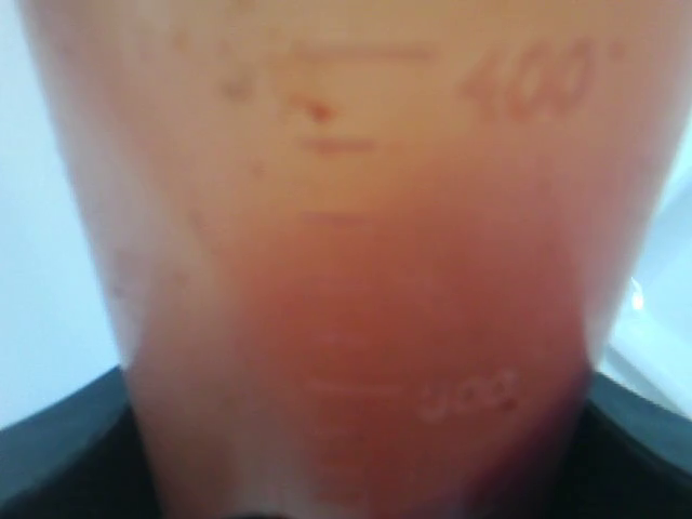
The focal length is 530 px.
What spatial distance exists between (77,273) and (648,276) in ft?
1.170

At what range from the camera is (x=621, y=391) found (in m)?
0.086

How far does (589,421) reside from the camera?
81 mm

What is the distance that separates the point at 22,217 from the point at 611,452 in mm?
393

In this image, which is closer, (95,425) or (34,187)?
(95,425)

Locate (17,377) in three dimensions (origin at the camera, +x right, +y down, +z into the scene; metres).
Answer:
(-0.234, 0.102, 0.386)

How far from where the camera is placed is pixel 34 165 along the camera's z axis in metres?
0.365

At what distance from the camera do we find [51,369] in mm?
389

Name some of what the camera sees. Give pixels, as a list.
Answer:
- red sauce [368,358]

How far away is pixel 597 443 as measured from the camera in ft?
0.259

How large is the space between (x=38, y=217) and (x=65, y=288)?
53mm

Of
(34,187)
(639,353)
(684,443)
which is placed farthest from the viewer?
(34,187)

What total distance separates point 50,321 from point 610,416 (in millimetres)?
396

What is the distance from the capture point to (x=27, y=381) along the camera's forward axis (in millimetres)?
387

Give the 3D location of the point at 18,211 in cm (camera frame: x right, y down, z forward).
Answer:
(-22.2, -1.6, 36.7)

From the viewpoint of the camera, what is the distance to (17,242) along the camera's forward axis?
1.219 feet

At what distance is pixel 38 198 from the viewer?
371 mm

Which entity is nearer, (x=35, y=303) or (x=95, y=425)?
(x=95, y=425)
